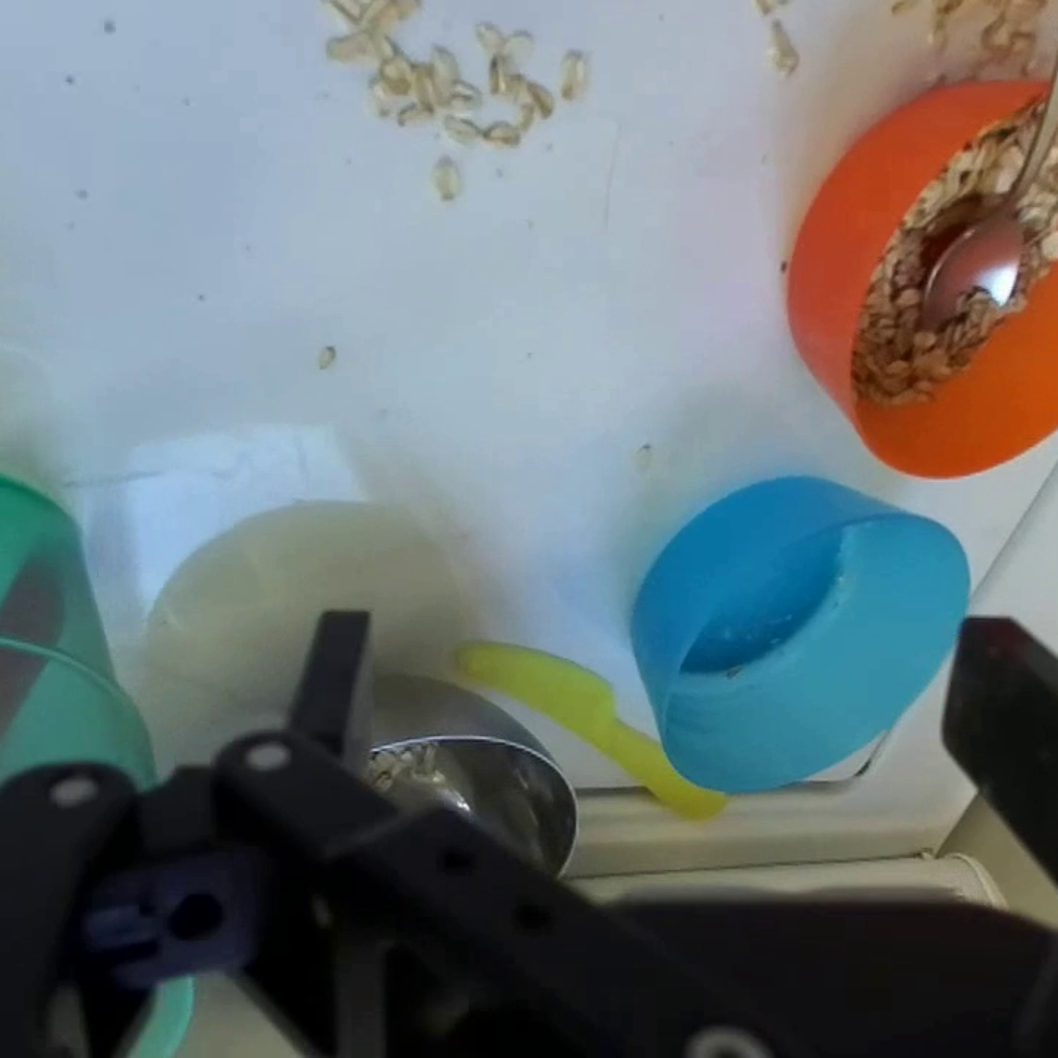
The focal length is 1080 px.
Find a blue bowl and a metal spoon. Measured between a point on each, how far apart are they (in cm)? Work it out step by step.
Blue bowl: at (801, 604), depth: about 41.2 cm
Metal spoon: at (977, 262), depth: about 33.7 cm
Gap in the image plane: about 11.6 cm
Depth gap = 41.2 - 33.7 = 7.5 cm
Total distance = sqrt(gap in the image plane^2 + depth gap^2) = sqrt(11.6^2 + 7.5^2) = 13.8 cm
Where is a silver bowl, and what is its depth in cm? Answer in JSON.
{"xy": [520, 795], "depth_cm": 34.9}
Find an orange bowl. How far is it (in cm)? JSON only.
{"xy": [1049, 357], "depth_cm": 34.5}
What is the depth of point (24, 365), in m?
0.265
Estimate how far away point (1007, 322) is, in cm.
35.5
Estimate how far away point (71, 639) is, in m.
0.231
